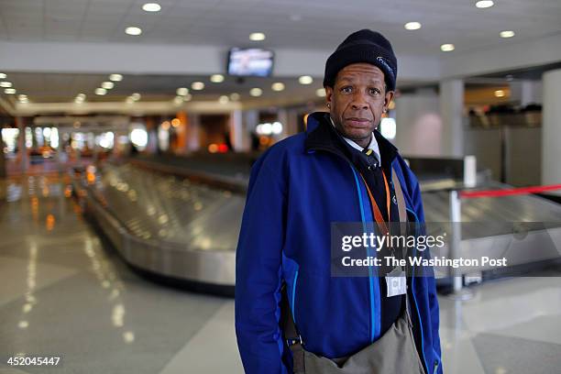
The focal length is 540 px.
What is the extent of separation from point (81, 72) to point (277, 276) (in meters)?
10.7

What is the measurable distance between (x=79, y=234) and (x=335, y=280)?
359 inches

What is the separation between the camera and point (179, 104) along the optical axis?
2775cm

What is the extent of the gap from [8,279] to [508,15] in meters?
8.52

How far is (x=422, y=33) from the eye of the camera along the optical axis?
10.6m

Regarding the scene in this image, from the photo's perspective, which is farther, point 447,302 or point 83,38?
point 83,38

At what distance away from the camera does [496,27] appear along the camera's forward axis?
33.6 feet

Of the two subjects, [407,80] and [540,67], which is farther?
[407,80]

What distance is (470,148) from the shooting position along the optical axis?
15.2 meters

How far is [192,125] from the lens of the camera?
109 feet

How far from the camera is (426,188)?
867 centimetres

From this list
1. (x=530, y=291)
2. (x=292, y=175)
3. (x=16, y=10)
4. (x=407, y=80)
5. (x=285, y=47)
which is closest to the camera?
(x=292, y=175)

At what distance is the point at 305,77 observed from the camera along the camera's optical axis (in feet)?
46.6

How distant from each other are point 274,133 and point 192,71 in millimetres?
19377

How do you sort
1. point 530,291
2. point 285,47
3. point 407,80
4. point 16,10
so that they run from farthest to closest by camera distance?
1. point 407,80
2. point 285,47
3. point 16,10
4. point 530,291

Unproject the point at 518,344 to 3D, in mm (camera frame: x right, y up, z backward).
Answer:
(1852, -1224, -4223)

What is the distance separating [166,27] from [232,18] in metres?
1.31

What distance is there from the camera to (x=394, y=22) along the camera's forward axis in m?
9.45

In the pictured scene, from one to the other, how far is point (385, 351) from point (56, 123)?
1204cm

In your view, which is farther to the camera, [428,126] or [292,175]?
[428,126]

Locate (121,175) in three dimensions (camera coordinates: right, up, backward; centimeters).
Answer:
(-437, 32, -1491)

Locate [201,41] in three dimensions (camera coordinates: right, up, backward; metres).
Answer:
(-1.64, 3.01, -11.23)

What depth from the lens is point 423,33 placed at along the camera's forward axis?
418 inches
